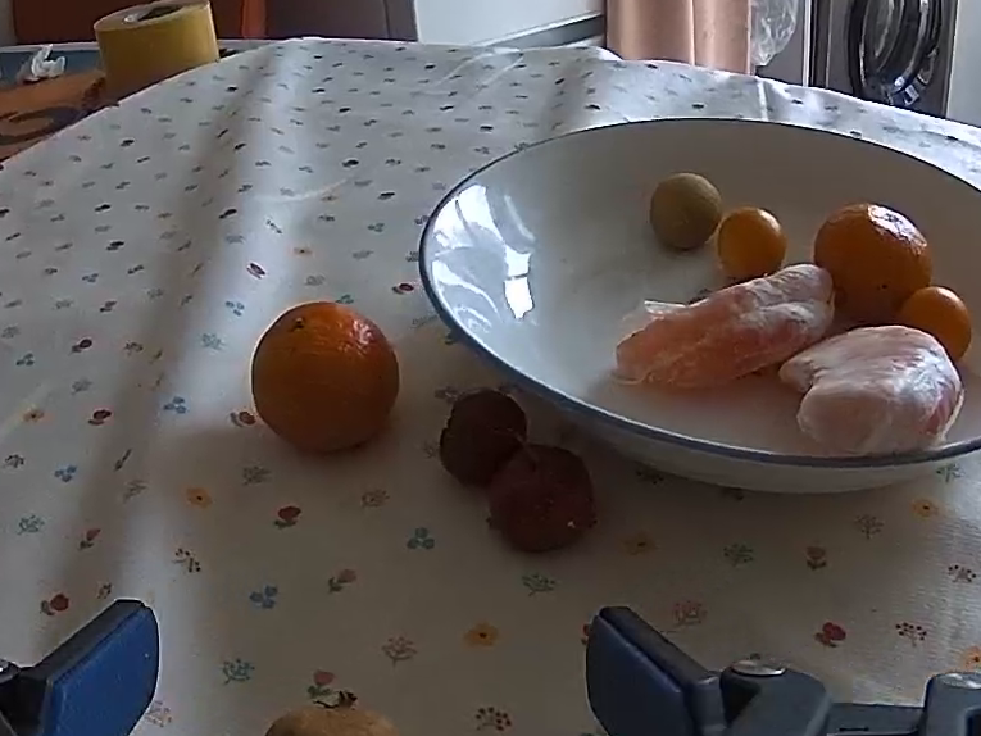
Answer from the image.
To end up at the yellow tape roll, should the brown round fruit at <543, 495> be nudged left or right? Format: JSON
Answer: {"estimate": "left"}
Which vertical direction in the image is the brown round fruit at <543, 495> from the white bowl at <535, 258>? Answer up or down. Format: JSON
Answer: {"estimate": "down"}
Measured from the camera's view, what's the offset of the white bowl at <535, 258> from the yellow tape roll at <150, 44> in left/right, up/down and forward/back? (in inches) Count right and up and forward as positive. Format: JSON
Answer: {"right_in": 7.8, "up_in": -7.1, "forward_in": -10.3}
